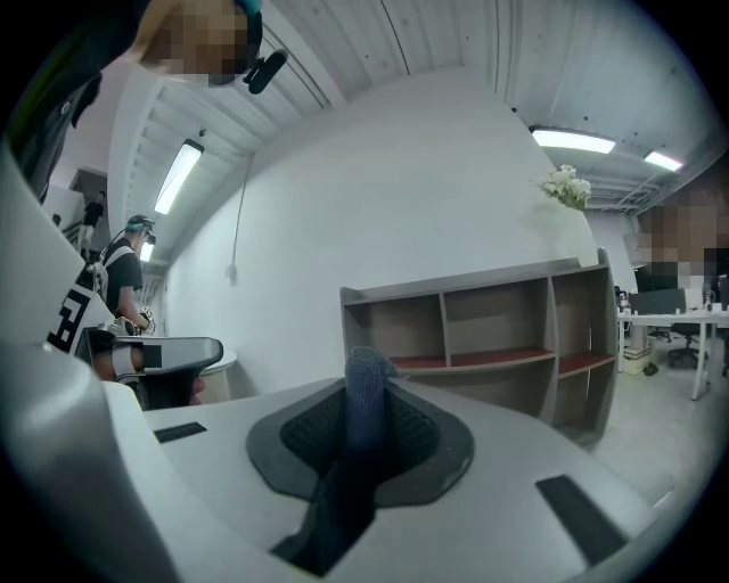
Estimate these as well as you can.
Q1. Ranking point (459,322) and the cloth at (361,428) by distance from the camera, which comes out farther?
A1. Point (459,322).

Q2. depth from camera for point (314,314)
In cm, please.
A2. Somewhere near 73.8 centimeters.

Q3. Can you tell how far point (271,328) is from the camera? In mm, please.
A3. I'd estimate 837 millimeters.

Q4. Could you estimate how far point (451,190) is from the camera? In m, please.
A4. Estimated at 0.568 meters.

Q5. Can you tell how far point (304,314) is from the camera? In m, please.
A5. I'd say 0.760 meters.

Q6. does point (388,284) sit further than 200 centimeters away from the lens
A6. No

